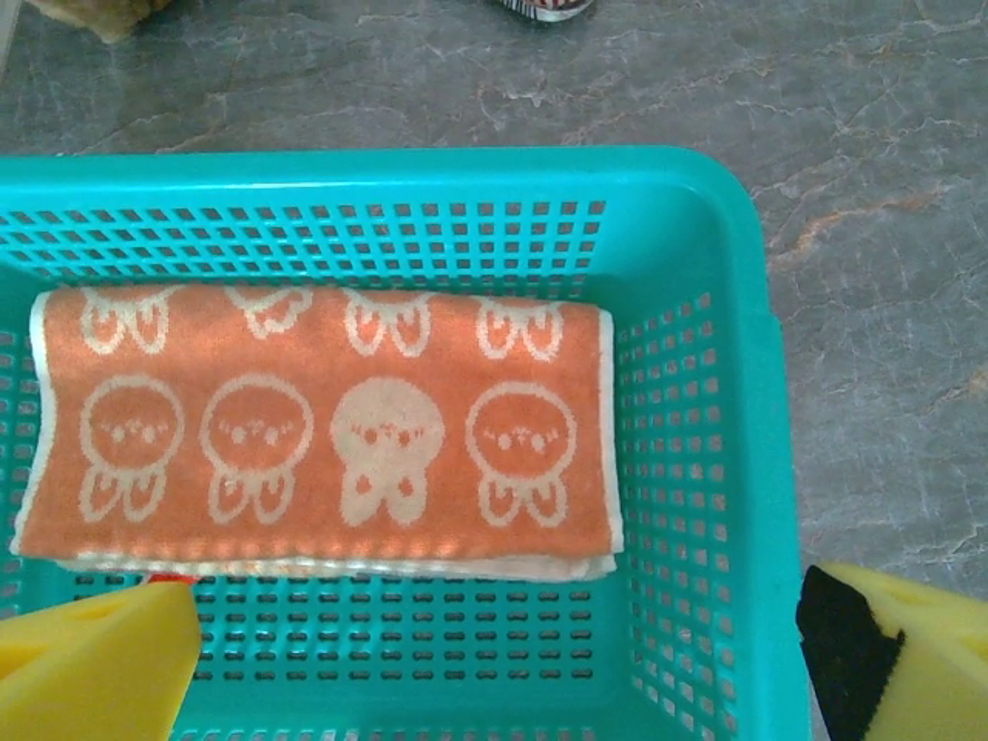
From the camera's own point of view, is the folded towel located at (326, 426) toward its left or right? left
To bring the folded towel located at (326, 426) to the middle of the view, should the viewport pan right or left? left
